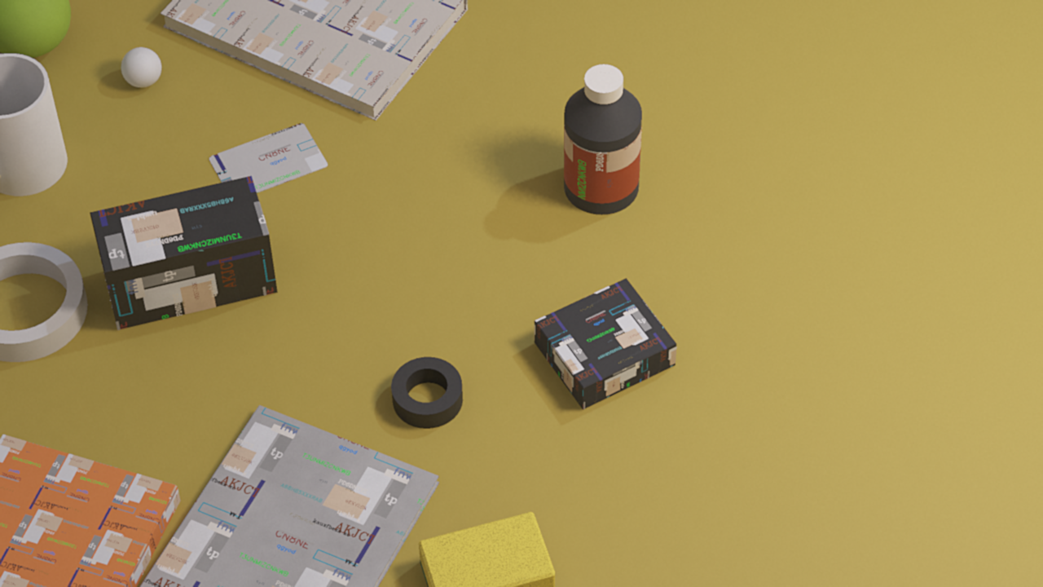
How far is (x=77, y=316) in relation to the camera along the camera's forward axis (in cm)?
191.6

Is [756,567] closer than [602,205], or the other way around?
[756,567]

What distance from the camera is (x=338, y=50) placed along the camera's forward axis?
6.842 feet

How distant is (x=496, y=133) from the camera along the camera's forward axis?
6.723ft

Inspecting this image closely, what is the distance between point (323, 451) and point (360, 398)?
0.203 ft

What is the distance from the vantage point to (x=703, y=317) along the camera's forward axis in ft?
6.33

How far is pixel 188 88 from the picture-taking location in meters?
2.08

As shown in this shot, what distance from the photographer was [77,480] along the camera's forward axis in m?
1.81

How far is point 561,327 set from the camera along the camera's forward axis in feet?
6.19

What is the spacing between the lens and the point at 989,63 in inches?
82.34

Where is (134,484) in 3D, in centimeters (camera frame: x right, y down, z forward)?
(-28.8, 14.2, 181.3)

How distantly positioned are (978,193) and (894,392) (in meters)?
0.22

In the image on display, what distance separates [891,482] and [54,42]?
0.80 m

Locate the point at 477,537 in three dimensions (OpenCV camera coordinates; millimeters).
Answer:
(-32, 177, 1772)

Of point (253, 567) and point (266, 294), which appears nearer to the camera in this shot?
point (253, 567)

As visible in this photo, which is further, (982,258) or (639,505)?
(982,258)

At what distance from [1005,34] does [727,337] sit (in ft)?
1.36
